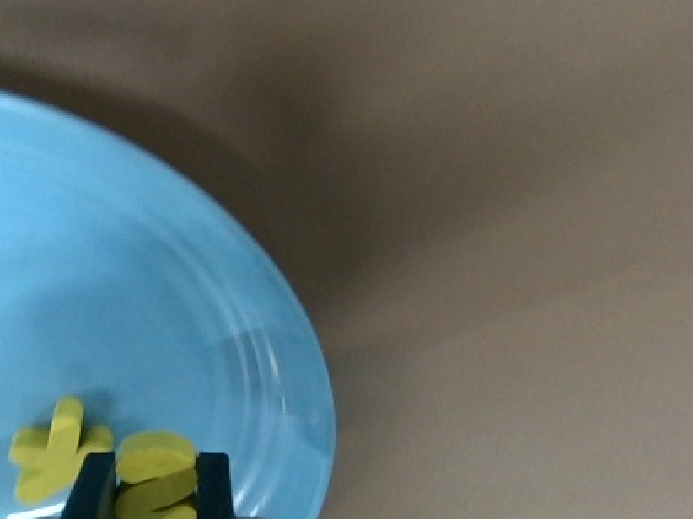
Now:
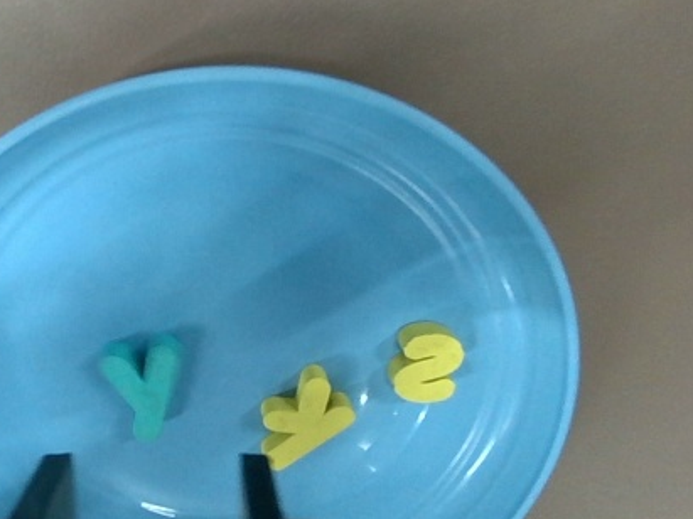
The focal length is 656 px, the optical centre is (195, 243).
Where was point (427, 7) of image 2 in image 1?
[173, 10]
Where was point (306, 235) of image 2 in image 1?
[42, 262]
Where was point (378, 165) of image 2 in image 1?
[109, 194]
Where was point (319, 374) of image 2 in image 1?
[68, 411]
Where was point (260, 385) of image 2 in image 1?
[8, 416]
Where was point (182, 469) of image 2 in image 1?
out of view
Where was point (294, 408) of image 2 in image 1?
[43, 444]
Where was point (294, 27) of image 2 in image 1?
[13, 23]
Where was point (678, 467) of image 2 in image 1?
[473, 511]
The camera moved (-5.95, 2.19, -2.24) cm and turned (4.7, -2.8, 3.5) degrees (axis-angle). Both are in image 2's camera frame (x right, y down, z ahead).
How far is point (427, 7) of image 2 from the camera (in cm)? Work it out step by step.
In image 1: (173, 10)
Lens distortion: small
Without the rotation = (173, 10) rotated by (-4.7, 2.8, -3.5) degrees = (193, 70)
Parallax in x = 193 − 427 = -234 px
Pixels from centre = 193 − 195 = -2 px
Depth = (focal length × move right − pixels from centre × move ahead) ÷ parallax = (656 × (-5.95) − (-2) × (-2.24)) ÷ (-234) = (-3903.2 − 4.48) ÷ (-234) = -3907.68 ÷ (-234) = 16.7 cm
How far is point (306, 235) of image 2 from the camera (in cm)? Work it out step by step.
In image 1: (42, 262)
Lens distortion: small
Without the rotation = (42, 262) rotated by (-4.7, 2.8, -3.5) degrees = (78, 324)
Parallax in x = 78 − 306 = -228 px
Pixels from centre = 78 − 195 = -117 px
Depth = (focal length × move right − pixels from centre × move ahead) ÷ parallax = (656 × (-5.95) − (-117) × (-2.24)) ÷ (-228) = (-3903.2 − 262.08) ÷ (-228) = -4165.28 ÷ (-228) = 18.3 cm
